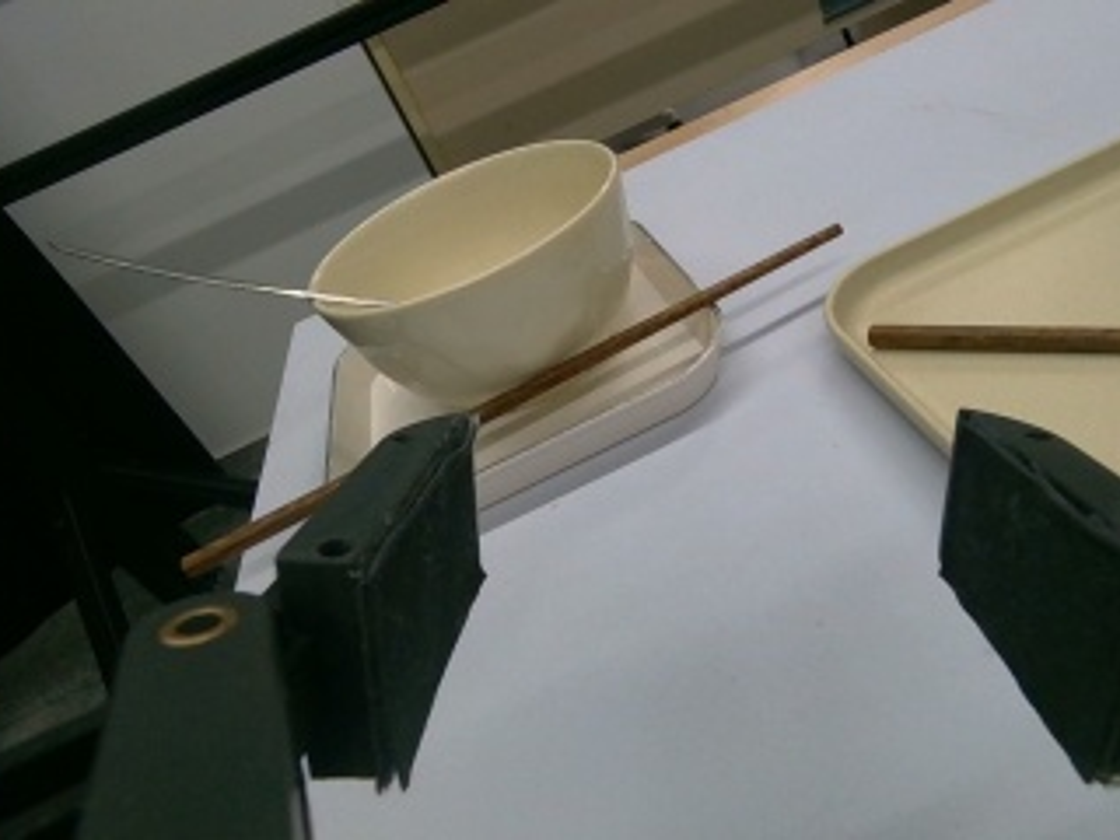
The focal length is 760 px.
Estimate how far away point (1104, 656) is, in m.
0.073
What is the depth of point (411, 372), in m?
0.260
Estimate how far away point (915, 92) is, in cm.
39.5
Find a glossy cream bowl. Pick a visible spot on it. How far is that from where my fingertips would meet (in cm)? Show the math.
Where the fingertips would meet: at (699, 470), depth ≈ 11.4 cm
Glossy cream bowl: at (502, 299), depth ≈ 23.6 cm
Ahead = object depth - fingertip depth = 23.6 - 11.4 = 12.2 cm
Right of the fingertips ≈ -5.1 cm
Down from the fingertips ≈ -4.5 cm
Distance = sqrt(ahead^2 + right^2 + down^2) = sqrt(12.2^2 + (-5.1)^2 + (-4.5)^2) = 14.0 cm
